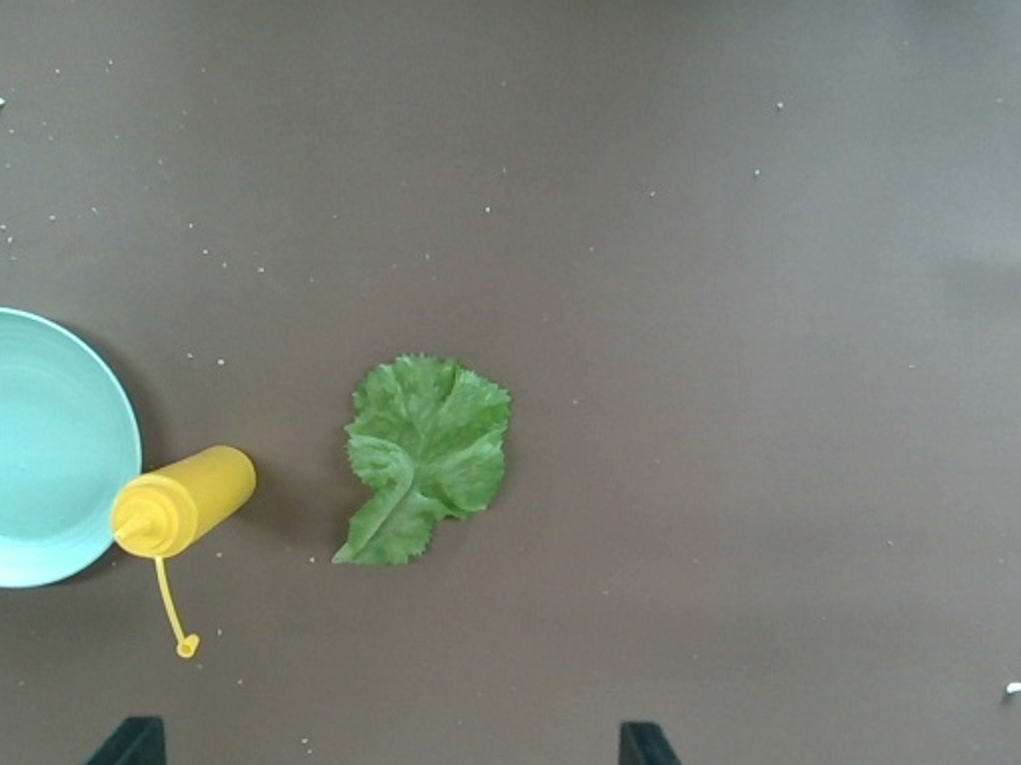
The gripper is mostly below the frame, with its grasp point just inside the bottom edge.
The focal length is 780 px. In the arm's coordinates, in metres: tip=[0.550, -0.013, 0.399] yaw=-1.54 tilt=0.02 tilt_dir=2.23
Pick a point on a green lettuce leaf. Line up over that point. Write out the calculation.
Green lettuce leaf: at (426, 434)
Spot straight below the gripper: (439, 472)
Gap right in the image ≈ -0.009 m
Gap up in the image ≈ 0.027 m
Image right, in the arm's axes = (cos(yaw), sin(yaw)) = (cos(-1.54), sin(-1.54)) = (0.031, -1.000)
Image up, in the arm's axes = (-sin(yaw), cos(yaw)) = (1.000, 0.031)
Move = gap right * image right + gap up * image up = -0.009 * (0.031, -1.000) + 0.027 * (1.000, 0.031) = (0.027, 0.010) m
Goal = tip + move = (0.550, -0.013) + (0.027, 0.010) = (0.577, -0.003) m
Distance to move = sqrt(0.027^2 + 0.010^2) = 0.029 m
Lined up before the move (within 0.02 m)? 0.029 >= 0.02, so no
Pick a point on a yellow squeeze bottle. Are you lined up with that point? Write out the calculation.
Yellow squeeze bottle: at (168, 506)
Spot straight below the gripper: (439, 472)
Gap right in the image ≈ -0.142 m
Gap up in the image ≈ 0.004 m
Image right, in the arm's axes = (cos(yaw), sin(yaw)) = (cos(-1.54), sin(-1.54)) = (0.031, -1.000)
Image up, in the arm's axes = (-sin(yaw), cos(yaw)) = (1.000, 0.031)
Move = gap right * image right + gap up * image up = -0.142 * (0.031, -1.000) + 0.004 * (1.000, 0.031) = (0.000, 0.142) m
Goal = tip + move = (0.550, -0.013) + (0.000, 0.142) = (0.550, 0.129) m
Distance to move = sqrt(0.000^2 + 0.142^2) = 0.142 m
Lined up (within 0.02 m)? 0.142 >= 0.02, so no
